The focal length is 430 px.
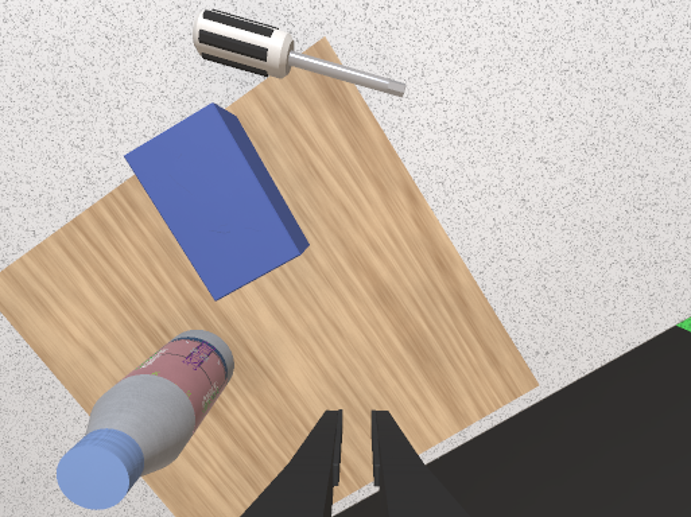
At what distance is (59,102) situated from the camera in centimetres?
27.6

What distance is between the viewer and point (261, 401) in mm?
301

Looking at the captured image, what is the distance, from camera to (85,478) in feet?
0.585

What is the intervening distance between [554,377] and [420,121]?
19.5cm

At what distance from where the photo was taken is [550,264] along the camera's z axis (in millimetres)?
281

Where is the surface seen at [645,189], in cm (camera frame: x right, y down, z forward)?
(19.0, -4.3, 27.2)

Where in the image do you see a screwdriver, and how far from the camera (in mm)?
(270, 51), 242 mm

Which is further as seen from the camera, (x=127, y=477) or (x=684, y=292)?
(x=684, y=292)

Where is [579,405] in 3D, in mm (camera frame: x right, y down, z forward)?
(432, 273, 775)

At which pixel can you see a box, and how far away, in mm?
(218, 199), 235 mm

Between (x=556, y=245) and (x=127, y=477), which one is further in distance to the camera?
(x=556, y=245)

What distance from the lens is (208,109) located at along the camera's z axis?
0.228m

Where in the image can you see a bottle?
(146, 419)

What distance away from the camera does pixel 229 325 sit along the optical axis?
29.3 centimetres

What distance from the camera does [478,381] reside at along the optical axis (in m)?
0.294

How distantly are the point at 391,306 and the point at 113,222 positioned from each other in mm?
188

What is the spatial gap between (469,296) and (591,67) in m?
0.156

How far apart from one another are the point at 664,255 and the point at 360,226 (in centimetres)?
20.0

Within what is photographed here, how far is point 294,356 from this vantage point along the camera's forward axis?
295 millimetres
